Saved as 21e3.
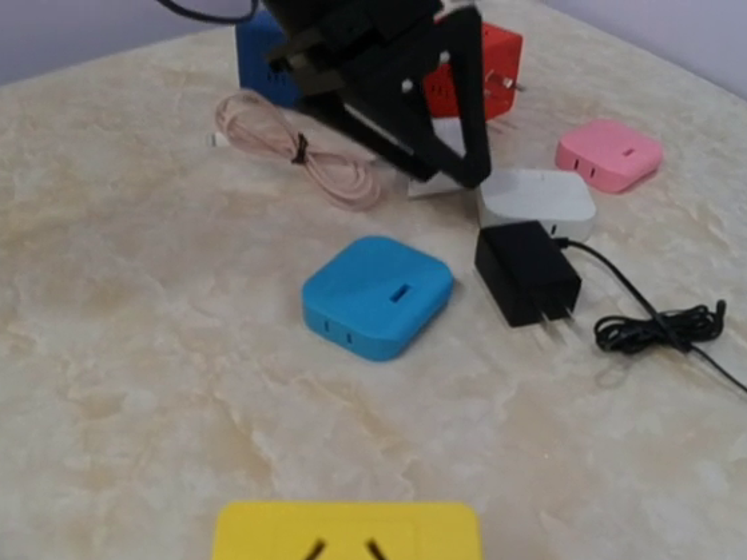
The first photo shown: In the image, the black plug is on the right.
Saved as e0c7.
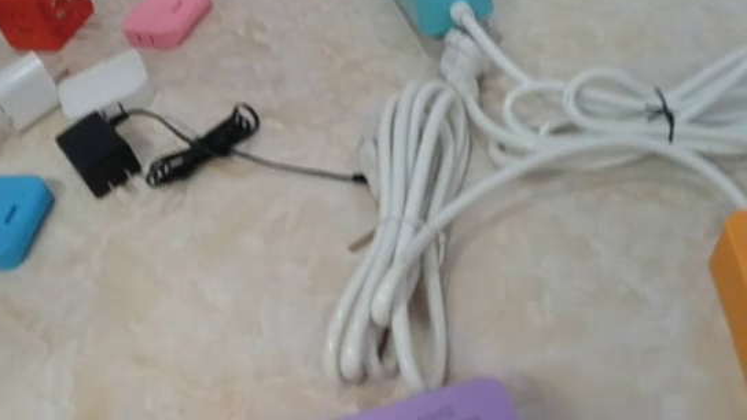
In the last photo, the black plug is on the left.
